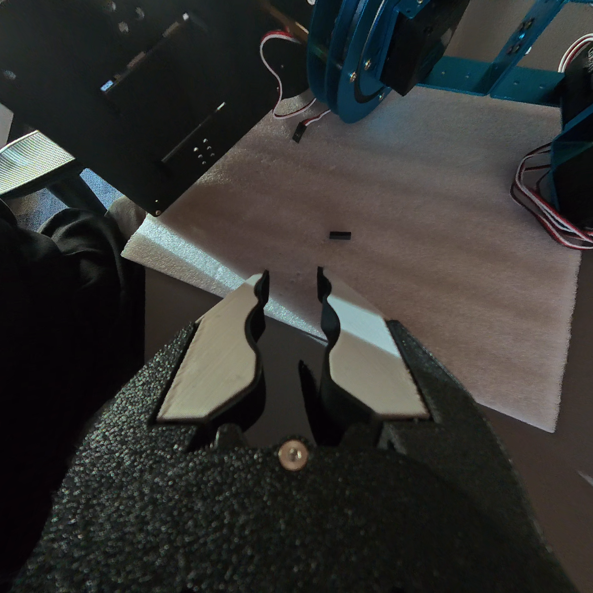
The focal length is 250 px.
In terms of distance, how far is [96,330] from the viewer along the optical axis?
0.26 metres

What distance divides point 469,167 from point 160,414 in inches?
9.70

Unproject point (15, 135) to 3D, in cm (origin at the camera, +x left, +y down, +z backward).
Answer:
(155.2, -89.1, -137.3)

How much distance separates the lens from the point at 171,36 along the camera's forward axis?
0.13 meters

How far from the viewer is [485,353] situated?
0.496ft

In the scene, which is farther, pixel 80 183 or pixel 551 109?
pixel 80 183

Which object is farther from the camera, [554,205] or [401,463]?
[554,205]

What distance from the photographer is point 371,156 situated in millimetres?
206

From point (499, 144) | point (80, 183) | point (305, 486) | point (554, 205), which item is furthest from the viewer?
point (80, 183)

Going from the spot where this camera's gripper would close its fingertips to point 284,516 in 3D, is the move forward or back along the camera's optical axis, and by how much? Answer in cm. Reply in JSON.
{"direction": "back", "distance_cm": 10.9}

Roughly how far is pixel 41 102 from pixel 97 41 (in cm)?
3.7

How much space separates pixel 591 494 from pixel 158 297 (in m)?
0.28

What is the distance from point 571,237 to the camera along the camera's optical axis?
0.16 m

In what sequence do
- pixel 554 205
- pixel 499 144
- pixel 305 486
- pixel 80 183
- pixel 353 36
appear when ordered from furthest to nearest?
pixel 80 183 → pixel 499 144 → pixel 554 205 → pixel 353 36 → pixel 305 486

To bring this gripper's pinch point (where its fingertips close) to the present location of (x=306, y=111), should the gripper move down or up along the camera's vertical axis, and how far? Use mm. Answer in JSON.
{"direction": "up", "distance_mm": 156}

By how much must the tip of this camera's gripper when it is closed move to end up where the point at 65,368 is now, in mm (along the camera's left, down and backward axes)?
(219, 84, -85)

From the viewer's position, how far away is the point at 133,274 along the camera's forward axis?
313 mm

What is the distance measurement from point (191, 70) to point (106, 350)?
0.26 meters

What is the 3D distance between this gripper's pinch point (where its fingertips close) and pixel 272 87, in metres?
0.17

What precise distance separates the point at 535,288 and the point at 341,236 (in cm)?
12.8

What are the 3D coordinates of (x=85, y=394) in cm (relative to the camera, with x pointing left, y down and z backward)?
(20.7, 9.6, -24.3)

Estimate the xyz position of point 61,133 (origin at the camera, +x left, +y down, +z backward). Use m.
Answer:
(0.118, -0.082, -0.125)

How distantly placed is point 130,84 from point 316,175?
0.423 ft

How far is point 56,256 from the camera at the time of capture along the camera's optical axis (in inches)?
11.35

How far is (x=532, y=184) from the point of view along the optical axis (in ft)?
0.59

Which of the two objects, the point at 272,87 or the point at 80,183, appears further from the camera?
the point at 80,183

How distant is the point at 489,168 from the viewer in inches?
7.41
